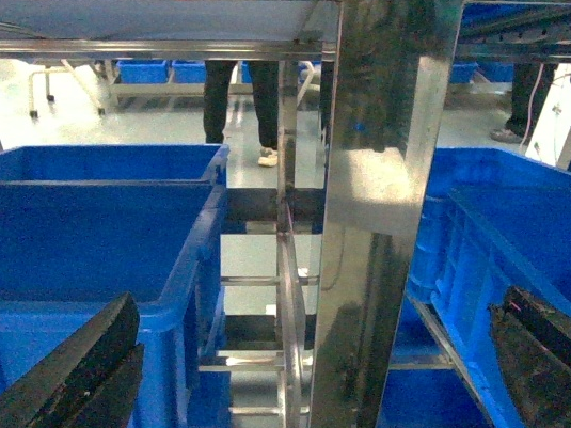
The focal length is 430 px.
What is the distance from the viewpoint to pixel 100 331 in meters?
0.083

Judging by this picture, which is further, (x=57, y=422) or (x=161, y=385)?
(x=161, y=385)

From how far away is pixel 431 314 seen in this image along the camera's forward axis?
2.111 feet

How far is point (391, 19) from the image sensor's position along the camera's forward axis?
140mm

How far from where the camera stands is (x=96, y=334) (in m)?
0.082

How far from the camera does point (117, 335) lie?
8.7 cm

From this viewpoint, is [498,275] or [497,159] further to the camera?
[497,159]

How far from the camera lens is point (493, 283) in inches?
17.05

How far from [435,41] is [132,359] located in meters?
0.121

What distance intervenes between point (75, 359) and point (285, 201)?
2.949 ft

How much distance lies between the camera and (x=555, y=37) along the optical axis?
393 mm

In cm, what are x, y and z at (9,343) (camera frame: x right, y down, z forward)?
(-19.3, 9.0, 29.9)

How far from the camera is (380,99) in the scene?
0.140 m

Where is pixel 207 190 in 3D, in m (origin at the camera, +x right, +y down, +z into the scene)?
(-0.110, -0.033, 0.609)

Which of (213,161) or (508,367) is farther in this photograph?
(213,161)

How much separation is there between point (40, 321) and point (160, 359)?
0.282 feet

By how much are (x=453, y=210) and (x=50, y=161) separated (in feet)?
2.800

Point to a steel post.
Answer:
(374, 214)
